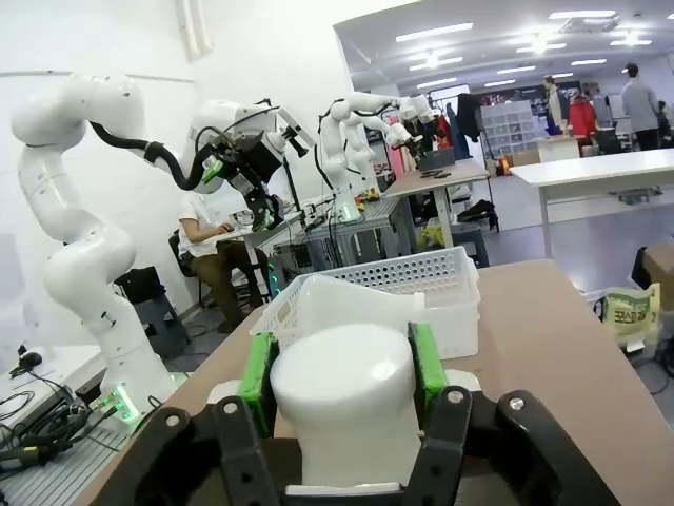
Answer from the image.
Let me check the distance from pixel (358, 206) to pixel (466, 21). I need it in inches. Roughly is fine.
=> around 143 inches
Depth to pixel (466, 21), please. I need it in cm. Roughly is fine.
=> around 411 centimeters
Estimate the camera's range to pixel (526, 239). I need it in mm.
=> around 3294 millimeters
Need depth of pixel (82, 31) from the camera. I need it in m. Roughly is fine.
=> around 2.43 meters
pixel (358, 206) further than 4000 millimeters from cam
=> no
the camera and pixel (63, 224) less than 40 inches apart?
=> yes
